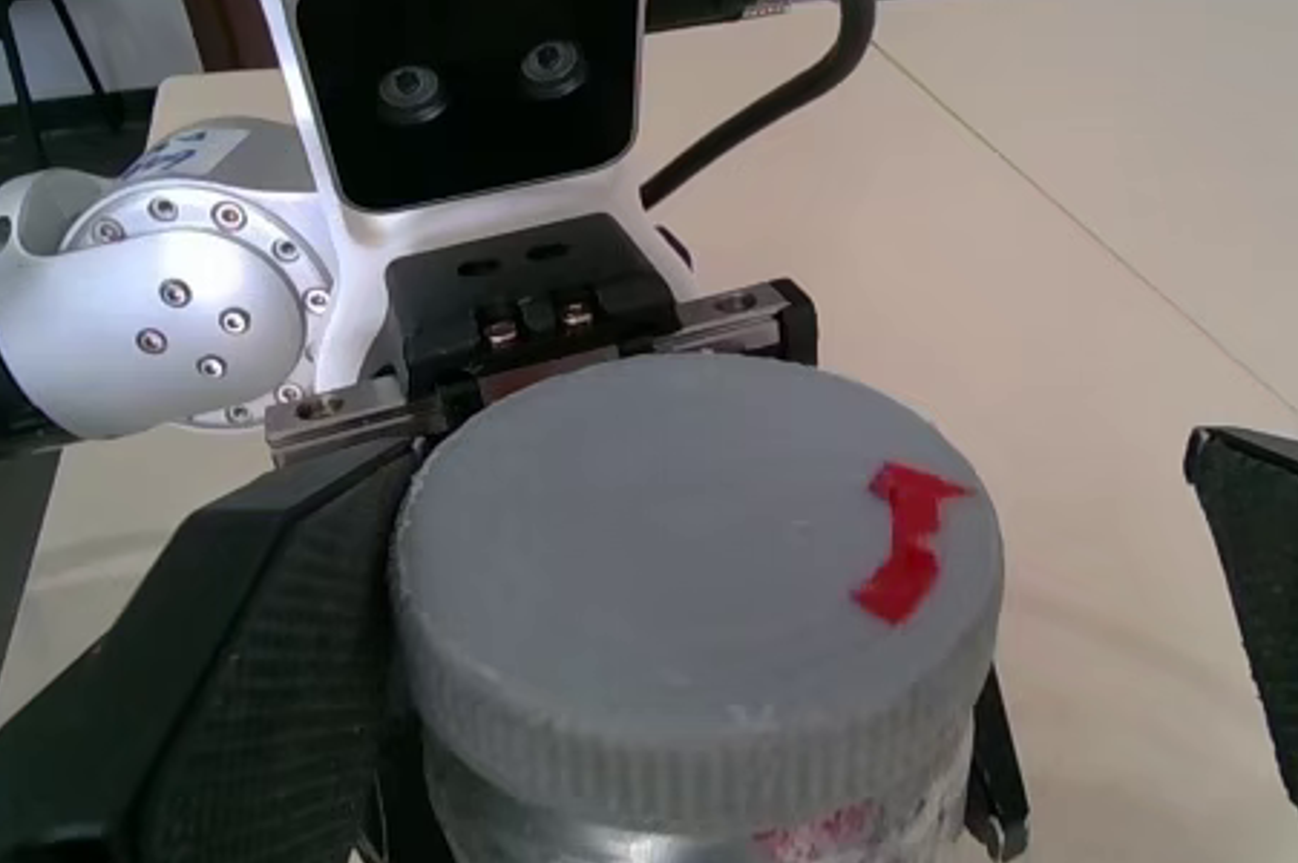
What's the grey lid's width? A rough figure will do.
About 43 millimeters
